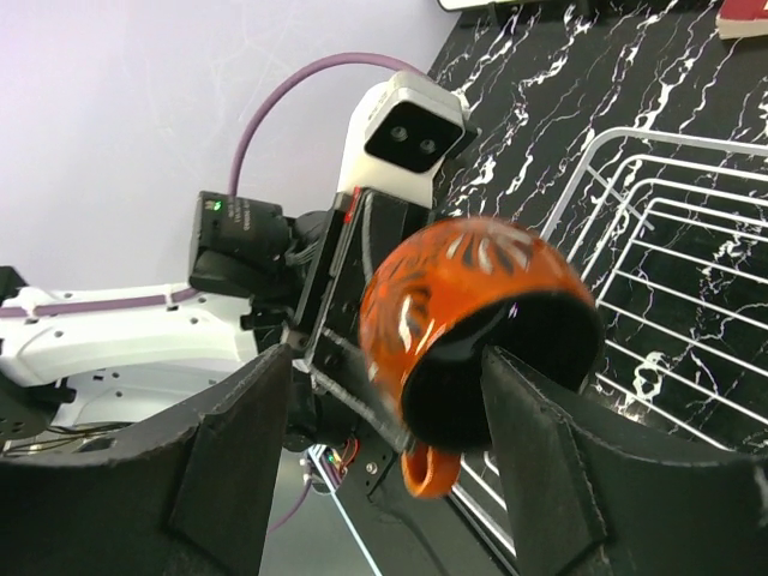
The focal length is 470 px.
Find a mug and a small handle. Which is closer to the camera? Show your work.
Mug: at (471, 285), depth ≈ 13.4 cm
Small handle: at (430, 471), depth ≈ 17.5 cm
Comparison: 13.4 < 17.5
Closer to the camera: mug
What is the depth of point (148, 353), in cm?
35.7
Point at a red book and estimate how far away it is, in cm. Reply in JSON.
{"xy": [737, 21], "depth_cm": 41.1}
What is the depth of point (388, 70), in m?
0.761
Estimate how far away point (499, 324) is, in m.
0.156
